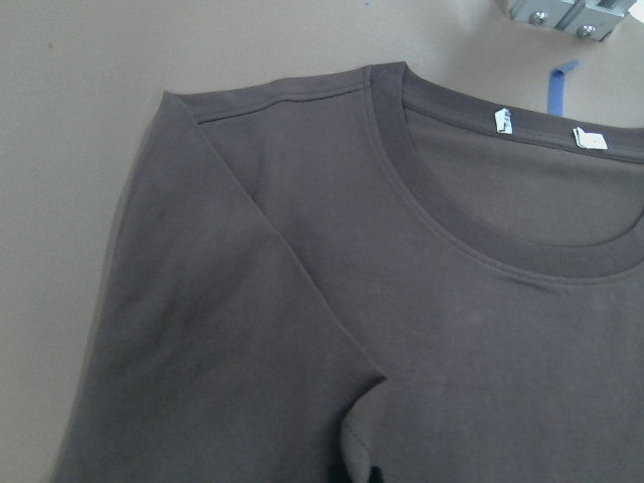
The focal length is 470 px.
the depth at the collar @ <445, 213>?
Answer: I'd estimate 242 millimetres.
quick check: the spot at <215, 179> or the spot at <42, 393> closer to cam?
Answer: The spot at <42, 393>, I think.
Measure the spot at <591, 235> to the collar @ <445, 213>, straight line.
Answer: 84 millimetres
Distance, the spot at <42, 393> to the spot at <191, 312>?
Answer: It's about 65 millimetres.
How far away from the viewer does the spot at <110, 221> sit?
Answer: I'd say 213 millimetres.
